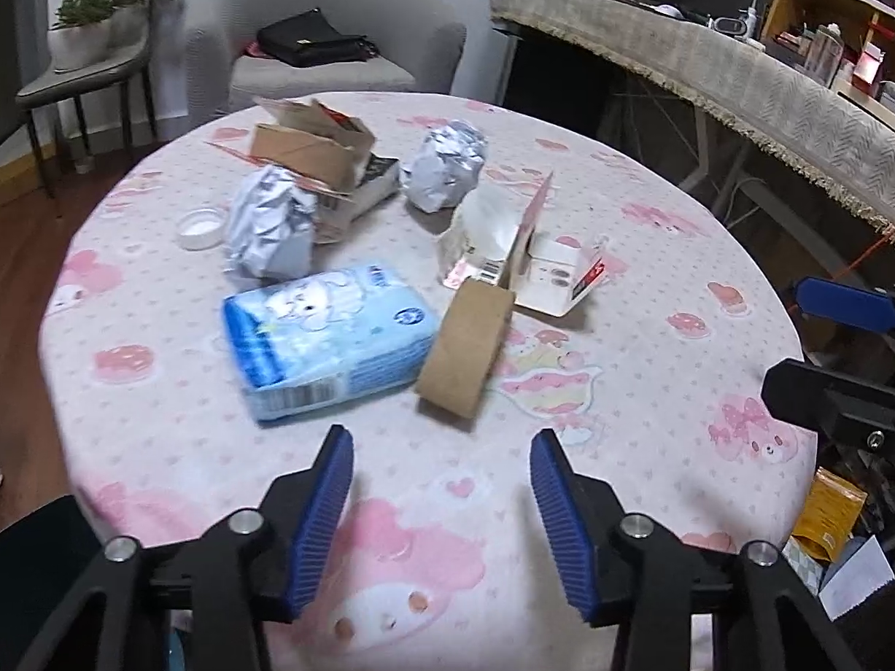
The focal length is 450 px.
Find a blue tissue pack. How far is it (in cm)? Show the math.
Position in the image: (316, 342)
Edge pixels: (236, 361), (433, 312)
Span in pixels = √((433 − 236)² + (361 − 312)²) = 203 px
Actual span ≈ 7.4 cm
Depth = focal length × actual span ÷ span in pixels = 450 × 7.4 ÷ 203 = 16.4 cm
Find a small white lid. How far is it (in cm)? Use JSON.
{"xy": [202, 227], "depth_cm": 21.6}
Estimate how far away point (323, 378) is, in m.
0.144
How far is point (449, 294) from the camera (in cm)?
21.2
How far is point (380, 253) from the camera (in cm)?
22.5
